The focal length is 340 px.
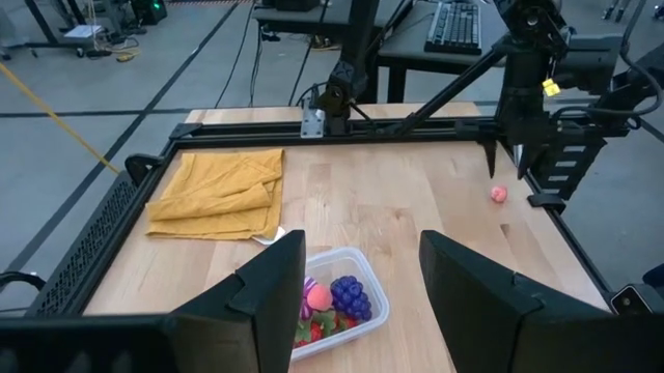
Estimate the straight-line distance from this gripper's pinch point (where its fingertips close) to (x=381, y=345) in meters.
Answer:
0.365

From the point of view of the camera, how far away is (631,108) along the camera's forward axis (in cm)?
69.7

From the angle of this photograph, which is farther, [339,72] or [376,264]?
[339,72]

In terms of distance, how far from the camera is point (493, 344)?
67 millimetres

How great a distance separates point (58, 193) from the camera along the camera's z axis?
78.91 inches

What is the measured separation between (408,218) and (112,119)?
9.361 feet

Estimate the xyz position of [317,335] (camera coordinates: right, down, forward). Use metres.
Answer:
(-0.020, 0.175, 0.403)

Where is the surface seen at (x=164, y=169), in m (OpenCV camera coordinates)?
(-0.353, -0.043, 0.693)

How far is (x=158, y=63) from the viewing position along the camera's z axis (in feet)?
11.368

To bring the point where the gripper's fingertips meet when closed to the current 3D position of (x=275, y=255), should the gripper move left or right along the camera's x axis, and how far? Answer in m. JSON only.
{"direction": "left", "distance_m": 0.025}

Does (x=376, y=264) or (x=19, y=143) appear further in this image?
(x=19, y=143)

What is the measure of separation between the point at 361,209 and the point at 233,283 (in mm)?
539

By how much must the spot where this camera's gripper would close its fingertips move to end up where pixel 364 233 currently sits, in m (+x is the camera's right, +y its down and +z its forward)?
(0.040, 0.054, 0.452)

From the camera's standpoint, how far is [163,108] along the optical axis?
108.75 inches

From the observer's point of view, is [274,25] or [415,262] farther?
[274,25]

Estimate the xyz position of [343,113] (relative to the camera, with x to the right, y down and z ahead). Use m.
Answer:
(0.020, -0.166, 0.726)

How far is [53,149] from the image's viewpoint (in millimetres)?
2345

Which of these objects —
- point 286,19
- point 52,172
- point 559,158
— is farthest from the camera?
point 52,172

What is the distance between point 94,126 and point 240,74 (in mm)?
1307

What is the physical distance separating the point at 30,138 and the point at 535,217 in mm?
3243

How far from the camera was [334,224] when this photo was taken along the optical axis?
0.579 m

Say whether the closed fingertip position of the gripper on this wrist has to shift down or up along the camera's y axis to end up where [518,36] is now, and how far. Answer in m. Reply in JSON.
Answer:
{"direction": "up", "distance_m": 0.234}

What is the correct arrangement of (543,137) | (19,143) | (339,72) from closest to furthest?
1. (543,137)
2. (339,72)
3. (19,143)

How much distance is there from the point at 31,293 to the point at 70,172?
3.228ft

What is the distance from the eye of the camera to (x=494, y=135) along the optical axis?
0.539m

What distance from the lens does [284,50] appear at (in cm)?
357.7

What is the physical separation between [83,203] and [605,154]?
3244 mm
